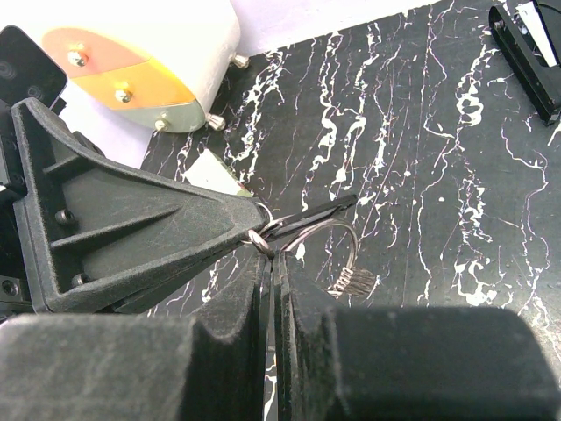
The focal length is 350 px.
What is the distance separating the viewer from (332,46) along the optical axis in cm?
52.3

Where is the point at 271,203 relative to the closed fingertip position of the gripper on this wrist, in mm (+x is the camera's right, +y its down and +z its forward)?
(-5, -31, 321)

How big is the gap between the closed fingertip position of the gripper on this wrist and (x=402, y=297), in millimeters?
240

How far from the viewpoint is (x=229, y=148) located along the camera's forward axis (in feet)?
1.828

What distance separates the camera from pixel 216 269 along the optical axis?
1.569 ft

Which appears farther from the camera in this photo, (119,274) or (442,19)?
(442,19)

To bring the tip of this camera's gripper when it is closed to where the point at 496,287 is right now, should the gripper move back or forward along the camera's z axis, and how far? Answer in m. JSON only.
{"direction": "forward", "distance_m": 0.155}

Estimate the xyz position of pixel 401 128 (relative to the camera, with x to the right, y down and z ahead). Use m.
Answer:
(0.144, -0.102, 0.412)

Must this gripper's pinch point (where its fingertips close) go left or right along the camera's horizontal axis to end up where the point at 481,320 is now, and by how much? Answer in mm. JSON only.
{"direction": "right", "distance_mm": 28}

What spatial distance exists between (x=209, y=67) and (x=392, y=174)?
1.011ft

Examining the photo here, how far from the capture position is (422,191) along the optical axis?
370 mm

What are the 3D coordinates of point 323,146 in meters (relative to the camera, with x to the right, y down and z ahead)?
(0.056, -0.089, 0.461)

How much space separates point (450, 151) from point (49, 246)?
1.221ft

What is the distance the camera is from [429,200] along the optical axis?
36.3 cm

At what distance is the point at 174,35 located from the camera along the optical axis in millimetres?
447

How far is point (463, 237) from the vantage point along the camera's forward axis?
0.333 m

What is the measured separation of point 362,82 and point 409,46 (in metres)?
0.073

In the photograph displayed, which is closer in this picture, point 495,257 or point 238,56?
point 495,257

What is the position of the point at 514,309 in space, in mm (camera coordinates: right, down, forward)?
(200, 81, 292)

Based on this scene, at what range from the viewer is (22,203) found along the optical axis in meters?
0.133

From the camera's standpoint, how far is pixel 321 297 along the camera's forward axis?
9.2cm

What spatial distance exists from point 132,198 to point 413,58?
0.422m

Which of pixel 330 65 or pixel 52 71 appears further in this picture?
pixel 330 65

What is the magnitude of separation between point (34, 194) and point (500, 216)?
35.9 cm

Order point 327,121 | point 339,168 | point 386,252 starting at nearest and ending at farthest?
1. point 386,252
2. point 339,168
3. point 327,121

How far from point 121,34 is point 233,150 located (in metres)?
0.215

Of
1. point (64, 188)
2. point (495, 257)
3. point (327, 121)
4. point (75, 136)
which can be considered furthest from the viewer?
point (327, 121)
